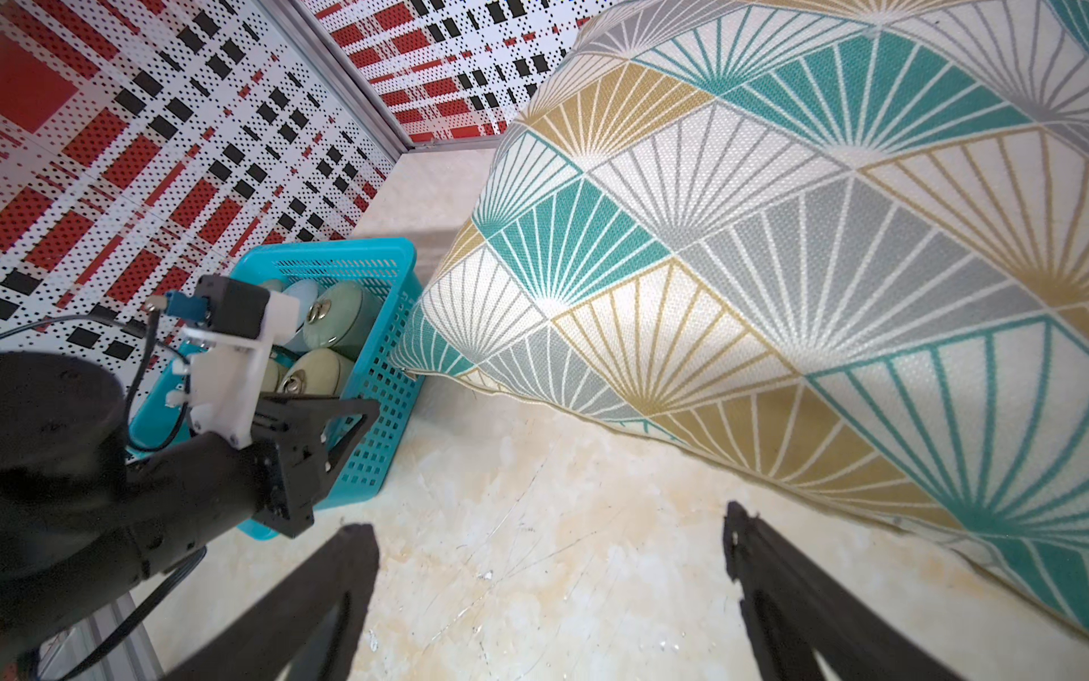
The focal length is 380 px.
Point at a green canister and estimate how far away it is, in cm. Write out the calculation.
Location: (342, 315)
Edges: (327, 347), (357, 283)
Size in the image = √((357 − 327)² + (347 − 283)²) = 71 px
Real size ≈ 7.0 cm
Distance from the camera = focal length × real size / size in the image = 380 × 7.0 / 71 = 37.5 cm
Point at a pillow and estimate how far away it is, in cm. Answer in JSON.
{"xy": [765, 261], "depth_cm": 16.0}
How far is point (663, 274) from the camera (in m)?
0.181
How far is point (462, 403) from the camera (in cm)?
39.3
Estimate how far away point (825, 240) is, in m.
0.151
